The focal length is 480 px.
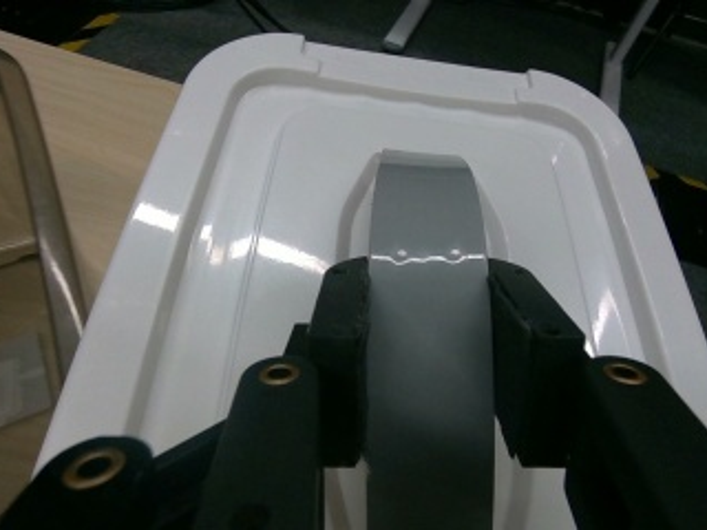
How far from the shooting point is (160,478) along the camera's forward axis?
0.06 metres

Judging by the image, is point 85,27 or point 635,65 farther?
point 635,65

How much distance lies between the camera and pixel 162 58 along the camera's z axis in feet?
4.86

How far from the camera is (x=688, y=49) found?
1.91 m

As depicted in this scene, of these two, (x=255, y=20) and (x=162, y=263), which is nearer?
(x=162, y=263)

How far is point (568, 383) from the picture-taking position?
7.4 centimetres

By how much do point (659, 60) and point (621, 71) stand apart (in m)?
0.24

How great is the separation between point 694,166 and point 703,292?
0.52 m

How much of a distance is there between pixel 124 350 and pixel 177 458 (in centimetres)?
6.1

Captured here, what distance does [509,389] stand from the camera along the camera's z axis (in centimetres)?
8.2

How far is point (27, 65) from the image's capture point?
0.43 metres

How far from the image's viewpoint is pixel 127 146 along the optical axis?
389 mm

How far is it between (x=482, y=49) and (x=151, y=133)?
1.60 m

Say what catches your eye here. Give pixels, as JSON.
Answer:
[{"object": "white lid", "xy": [246, 232]}]

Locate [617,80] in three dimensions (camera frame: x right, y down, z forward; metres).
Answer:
(0.928, -0.649, 1.627)

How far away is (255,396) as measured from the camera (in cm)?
6.6

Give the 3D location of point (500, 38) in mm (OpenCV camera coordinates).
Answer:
(550, -847, 1760)

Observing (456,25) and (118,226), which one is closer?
(118,226)
